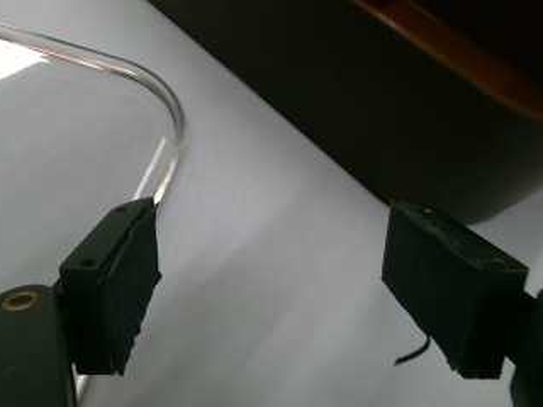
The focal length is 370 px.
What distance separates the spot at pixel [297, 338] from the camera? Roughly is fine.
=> Maybe 13 cm.
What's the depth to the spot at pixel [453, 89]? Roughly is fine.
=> Roughly 11 cm from the viewpoint.
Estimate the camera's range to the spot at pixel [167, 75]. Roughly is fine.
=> The camera is 17 cm from the spot at pixel [167, 75].
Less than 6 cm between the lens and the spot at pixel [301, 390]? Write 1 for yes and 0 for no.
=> 0
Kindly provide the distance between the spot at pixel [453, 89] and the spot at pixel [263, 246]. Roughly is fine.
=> ~8 cm
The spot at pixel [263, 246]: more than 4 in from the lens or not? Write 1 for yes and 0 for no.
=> 1
